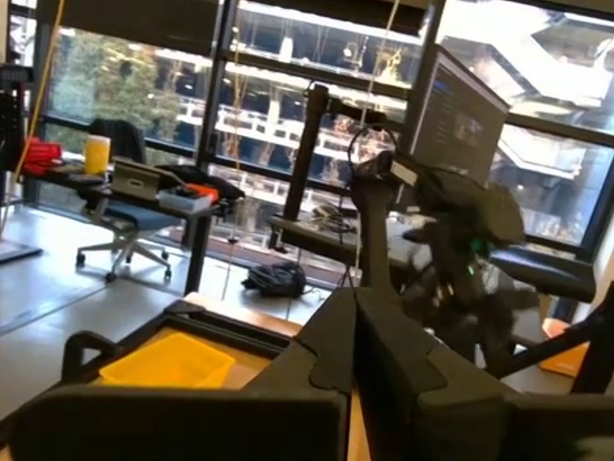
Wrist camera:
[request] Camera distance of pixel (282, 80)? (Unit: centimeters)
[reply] Estimated at 349.0 centimeters.
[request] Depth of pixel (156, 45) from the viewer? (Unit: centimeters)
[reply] Roughly 349.9 centimeters.
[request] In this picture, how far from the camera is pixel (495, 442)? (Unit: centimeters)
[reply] That's 3.7 centimeters.
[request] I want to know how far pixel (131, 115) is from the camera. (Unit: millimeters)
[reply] Roughly 3740 millimeters from the viewpoint.
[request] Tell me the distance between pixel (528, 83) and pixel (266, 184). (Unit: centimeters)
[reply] About 219.9 centimeters, straight-line.
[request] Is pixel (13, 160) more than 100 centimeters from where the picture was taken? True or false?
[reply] True.
